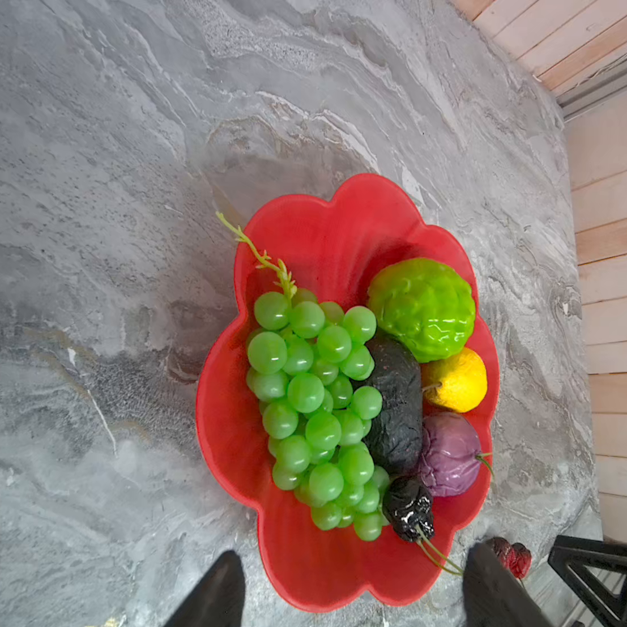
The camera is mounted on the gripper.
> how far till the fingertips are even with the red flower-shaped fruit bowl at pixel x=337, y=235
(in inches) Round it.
About 8 inches.
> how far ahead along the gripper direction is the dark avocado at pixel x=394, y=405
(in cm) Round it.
About 14 centimetres.
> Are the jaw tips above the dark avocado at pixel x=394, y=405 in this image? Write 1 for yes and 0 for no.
0.
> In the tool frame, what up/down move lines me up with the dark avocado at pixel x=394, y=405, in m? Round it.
0.05 metres down.
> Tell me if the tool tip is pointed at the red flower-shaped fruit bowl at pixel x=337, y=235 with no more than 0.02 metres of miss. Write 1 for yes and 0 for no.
0
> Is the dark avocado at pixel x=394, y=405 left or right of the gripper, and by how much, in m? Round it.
0.03 metres right.
